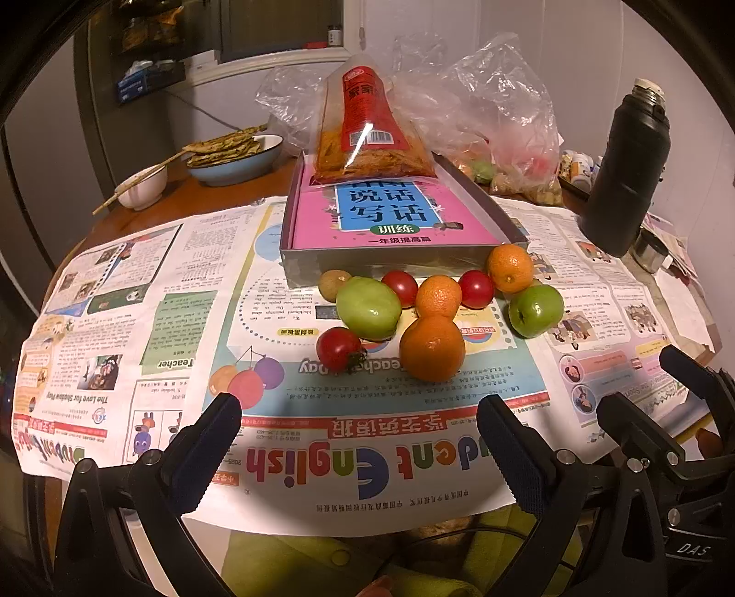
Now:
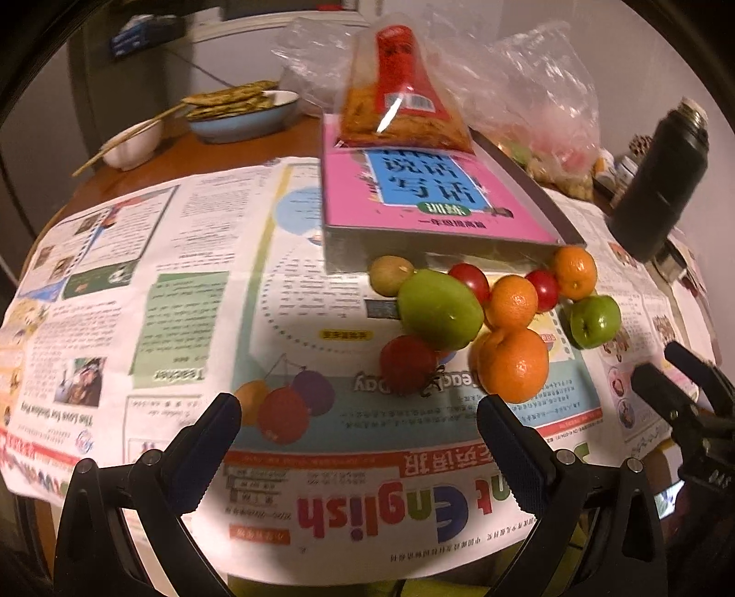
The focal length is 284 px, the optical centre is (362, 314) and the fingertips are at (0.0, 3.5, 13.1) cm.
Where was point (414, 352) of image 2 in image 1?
[340, 340]
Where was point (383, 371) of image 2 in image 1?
[319, 356]
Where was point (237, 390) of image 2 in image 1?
[215, 372]
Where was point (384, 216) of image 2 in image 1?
[339, 240]
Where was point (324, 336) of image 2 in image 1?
[281, 333]
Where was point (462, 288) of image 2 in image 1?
[382, 288]
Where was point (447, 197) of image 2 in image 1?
[400, 218]
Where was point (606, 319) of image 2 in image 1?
[541, 306]
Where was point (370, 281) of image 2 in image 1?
[320, 291]
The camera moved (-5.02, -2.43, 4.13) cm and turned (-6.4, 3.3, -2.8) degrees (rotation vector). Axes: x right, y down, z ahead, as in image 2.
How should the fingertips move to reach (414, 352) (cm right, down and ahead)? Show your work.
Same point in image 1: (340, 340)
Lens distortion: small
With the camera's turn undone = (340, 340) rotated by (6.4, -3.3, 2.8) degrees = (323, 307)
Parallax in x = 323 - 414 = -91 px
Pixels from centre = 323 - 362 = -39 px
Depth = (focal length × move right - pixels from centre × move ahead) / parallax = (284 × (-5.02) - (-39) × 4.13) / (-91) = (-1425.68 - (-161.07)) / (-91) = -1264.61 / (-91) = 13.9 cm
Right of the camera = (x - centre x) × depth / focal length = (414 - 362) × 13.9 / 284 = 2.5 cm
Down from the camera = (y - centre y) × depth / focal length = (352 - 314) × 13.9 / 284 = 1.9 cm
Offset = (right, down, depth) - fingertips = (2.5, 1.9, 13.9) - (0.0, 3.5, 13.1) = (2.5, -1.6, 0.8) cm
Between the fingers? maybe
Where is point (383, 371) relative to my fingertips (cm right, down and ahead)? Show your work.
Same point in image 1: (319, 356)
Lens distortion: small
With the camera's turn undone = (319, 356) rotated by (6.4, -3.3, 2.8) degrees = (301, 322)
Parallax in x = 301 - 383 = -82 px
Pixels from centre = 301 - 362 = -61 px
Depth = (focal length × move right - pixels from centre × move ahead) / parallax = (284 × (-5.02) - (-61) × 4.13) / (-82) = (-1425.68 - (-251.93)) / (-82) = -1173.75 / (-82) = 14.3 cm
Right of the camera = (x - centre x) × depth / focal length = (383 - 362) × 14.3 / 284 = 1.1 cm
Down from the camera = (y - centre y) × depth / focal length = (371 - 314) × 14.3 / 284 = 2.9 cm
Offset = (right, down, depth) - fingertips = (1.1, 2.9, 14.3) - (0.0, 3.5, 13.1) = (1.1, -0.6, 1.2) cm
Between the fingers? maybe
